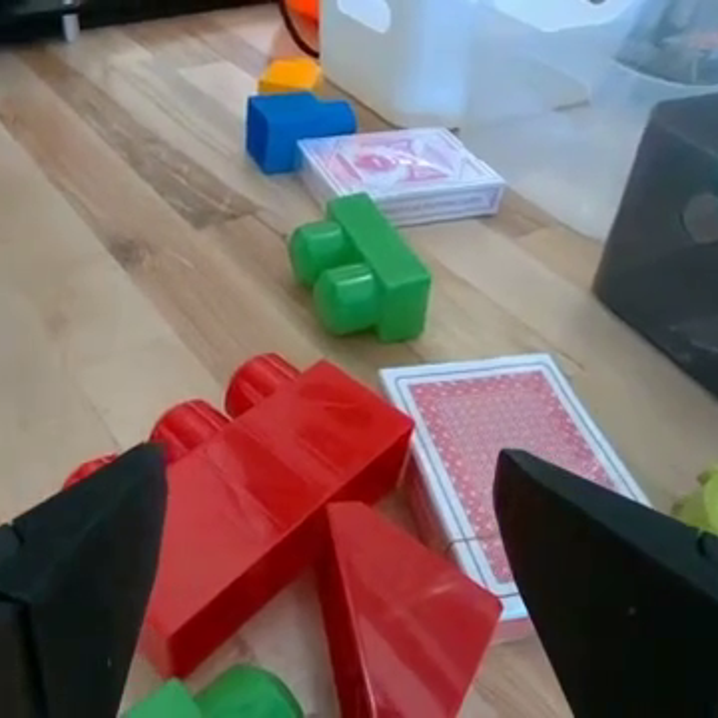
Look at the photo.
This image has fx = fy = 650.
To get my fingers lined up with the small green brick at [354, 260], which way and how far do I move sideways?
With respect to the gripper tips, the lateral displacement of the small green brick at [354, 260] is 2.2 cm to the right.
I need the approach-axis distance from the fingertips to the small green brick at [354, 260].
In the gripper's forward direction, the gap from the tips to the small green brick at [354, 260] measures 16.6 cm.
